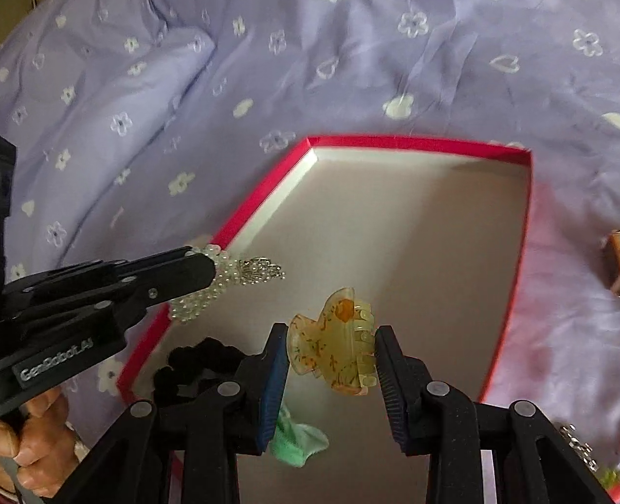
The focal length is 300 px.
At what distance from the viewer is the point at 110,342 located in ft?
0.297

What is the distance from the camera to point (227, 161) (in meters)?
0.347

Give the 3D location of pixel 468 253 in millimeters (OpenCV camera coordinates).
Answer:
(97, 1, 165)

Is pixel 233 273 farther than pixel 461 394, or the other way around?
pixel 233 273

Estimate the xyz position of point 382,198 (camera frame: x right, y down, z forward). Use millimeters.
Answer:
(56, -41, 223)

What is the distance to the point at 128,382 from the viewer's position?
184 millimetres

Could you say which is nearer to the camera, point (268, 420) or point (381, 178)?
point (268, 420)

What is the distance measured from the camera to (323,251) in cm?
21.6

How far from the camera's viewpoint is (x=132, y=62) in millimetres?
507

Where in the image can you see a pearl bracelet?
(227, 276)

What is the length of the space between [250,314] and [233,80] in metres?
0.462

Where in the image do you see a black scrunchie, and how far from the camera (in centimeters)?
[197,364], 17.5 centimeters

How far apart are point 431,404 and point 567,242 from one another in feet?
0.503

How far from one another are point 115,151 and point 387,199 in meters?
0.525

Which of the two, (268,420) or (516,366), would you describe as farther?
(516,366)

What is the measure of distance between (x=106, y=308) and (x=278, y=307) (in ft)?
0.401

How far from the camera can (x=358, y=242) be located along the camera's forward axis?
207mm

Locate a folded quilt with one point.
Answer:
(81, 82)

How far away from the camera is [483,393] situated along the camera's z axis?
95mm

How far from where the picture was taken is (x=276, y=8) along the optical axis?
388 millimetres
